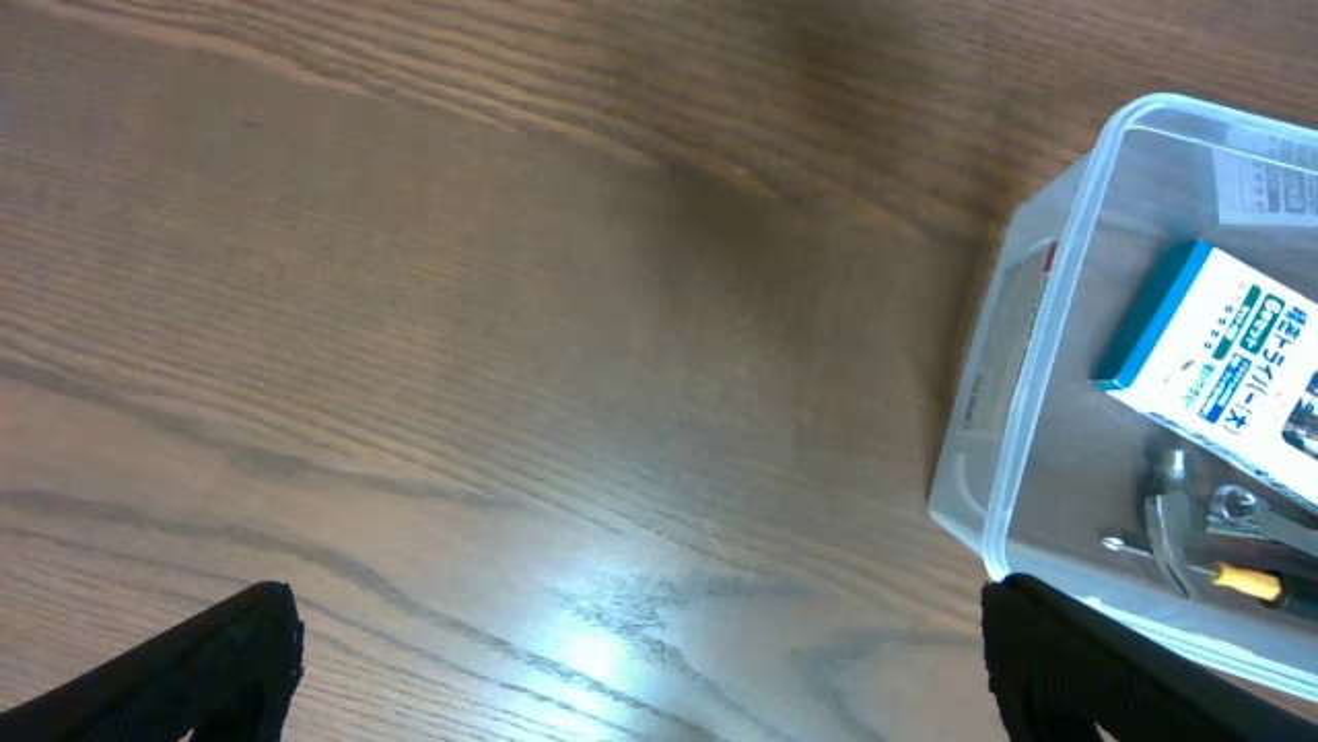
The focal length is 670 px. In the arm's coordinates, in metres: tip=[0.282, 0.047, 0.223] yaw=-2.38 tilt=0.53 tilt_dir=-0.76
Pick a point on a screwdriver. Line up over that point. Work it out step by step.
Screwdriver: pixel (1273, 594)
Going straight down, the gripper lands at: (675, 477)
Offset right in the image ~ 0.279 m
Offset up in the image ~ -0.051 m
Image right, in the arm's axes = (cos(yaw), sin(yaw)) = (cos(-2.38), sin(-2.38)) = (-0.724, -0.690)
Image up, in the arm's axes = (-sin(yaw), cos(yaw)) = (0.690, -0.724)
Move = offset right * image right + offset up * image up = 0.279 * (-0.724, -0.690) + (-0.051) * (0.690, -0.724) = (-0.237, -0.156) m
New position = tip + move = (0.282, 0.047) + (-0.237, -0.156) = (0.045, -0.109) m
Length of the move = sqrt((-0.237)**2 + (-0.156)**2) = 0.284 m
Lined up already (within 0.02 m)? 0.284 >= 0.02, so no
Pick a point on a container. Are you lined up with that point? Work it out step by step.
Container: pixel (1197, 172)
Going straight down, the gripper lands at: (675, 477)
Offset right in the image ~ 0.212 m
Offset up in the image ~ 0.130 m
Image right, in the arm's axes = (cos(yaw), sin(yaw)) = (cos(-2.38), sin(-2.38)) = (-0.724, -0.690)
Image up, in the arm's axes = (-sin(yaw), cos(yaw)) = (0.690, -0.724)
Move = offset right * image right + offset up * image up = 0.212 * (-0.724, -0.690) + 0.130 * (0.690, -0.724) = (-0.064, -0.240) m
New position = tip + move = (0.282, 0.047) + (-0.064, -0.240) = (0.218, -0.193) m
Length of the move = sqrt((-0.064)**2 + (-0.240)**2) = 0.248 m
Lined up (within 0.02 m)? 0.248 >= 0.02, so no
